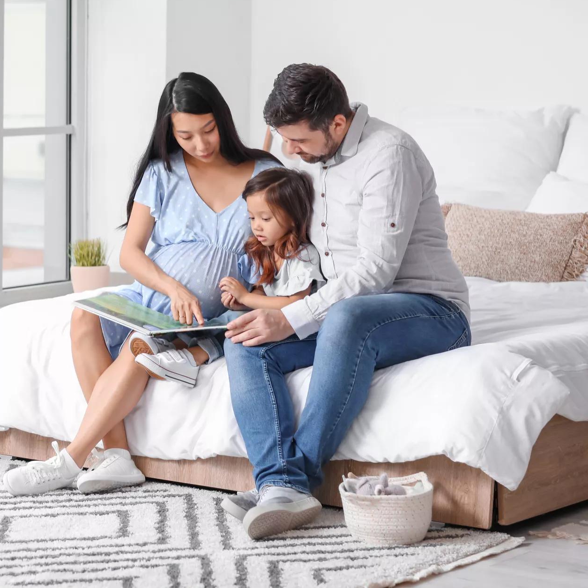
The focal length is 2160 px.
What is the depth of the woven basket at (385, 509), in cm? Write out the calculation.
Edges: (342, 507), (432, 507)
Real size ~ 18.9 cm
Size in pixels = 432 - 342 = 90 px
Depth = focal length * real size / size in pixels = 2160 * 18.9 / 90 = 453.6 cm
